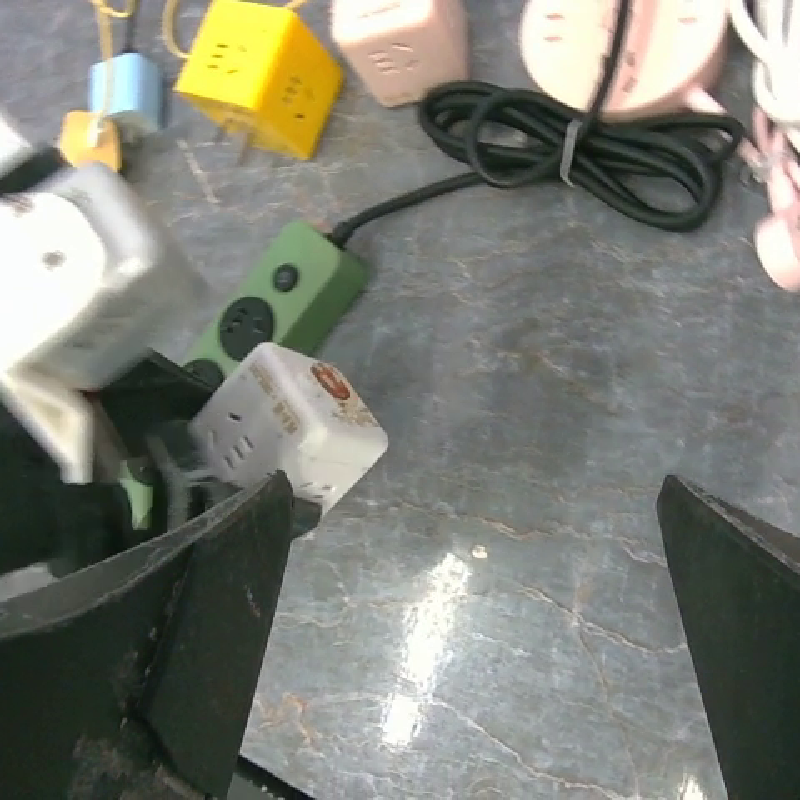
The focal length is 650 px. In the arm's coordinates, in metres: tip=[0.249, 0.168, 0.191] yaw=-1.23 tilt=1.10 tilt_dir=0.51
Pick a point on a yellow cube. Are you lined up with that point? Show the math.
Yellow cube: pixel (269, 70)
Going straight down, the gripper lands at: (595, 514)
Error right in the picture ≈ -0.155 m
Error up in the picture ≈ 0.235 m
Picture right, in the arm's axes = (cos(yaw), sin(yaw)) = (cos(-1.23), sin(-1.23)) = (0.334, -0.942)
Picture up, in the arm's axes = (-sin(yaw), cos(yaw)) = (0.942, 0.334)
Move = error right × picture right + error up × picture up = -0.155 × (0.334, -0.942) + 0.235 × (0.942, 0.334) = (0.170, 0.225) m
New position = tip + move = (0.249, 0.168) + (0.170, 0.225) = (0.419, 0.393) m
Length of the move = √(0.170² + 0.225²) = 0.282 m
Lined up (within 0.02 m)? 0.282 ≥ 0.02, so no
